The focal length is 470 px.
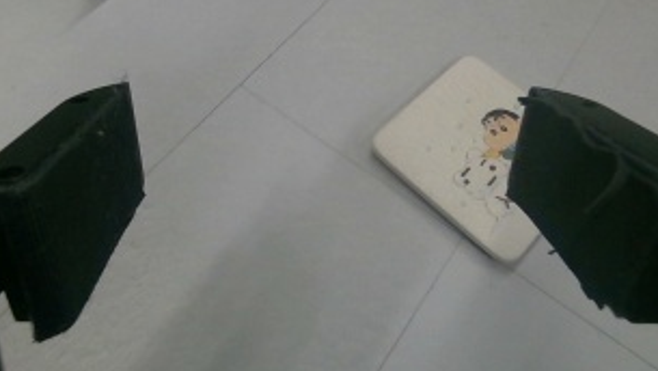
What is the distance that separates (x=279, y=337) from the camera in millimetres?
135

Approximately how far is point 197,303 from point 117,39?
4.26 inches

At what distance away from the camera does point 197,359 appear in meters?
0.131

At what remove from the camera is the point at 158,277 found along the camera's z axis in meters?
0.139

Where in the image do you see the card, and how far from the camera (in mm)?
[458,149], 163 mm

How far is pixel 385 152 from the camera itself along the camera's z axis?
0.159m

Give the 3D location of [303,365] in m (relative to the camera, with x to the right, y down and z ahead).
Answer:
(-0.008, 0.050, 0.133)

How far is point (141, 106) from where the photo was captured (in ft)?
0.534

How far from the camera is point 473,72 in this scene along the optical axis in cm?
17.6

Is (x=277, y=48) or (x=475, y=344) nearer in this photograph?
(x=475, y=344)

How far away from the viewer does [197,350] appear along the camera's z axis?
132mm

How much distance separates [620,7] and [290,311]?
18.4cm

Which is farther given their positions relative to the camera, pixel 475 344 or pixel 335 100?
pixel 335 100

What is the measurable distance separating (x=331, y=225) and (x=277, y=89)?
0.182 ft

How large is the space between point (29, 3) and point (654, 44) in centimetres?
25.4

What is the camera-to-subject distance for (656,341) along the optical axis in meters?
0.143

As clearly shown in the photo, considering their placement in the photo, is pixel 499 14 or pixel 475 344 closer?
pixel 475 344

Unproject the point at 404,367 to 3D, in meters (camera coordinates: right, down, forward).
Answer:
(0.021, 0.050, 0.135)
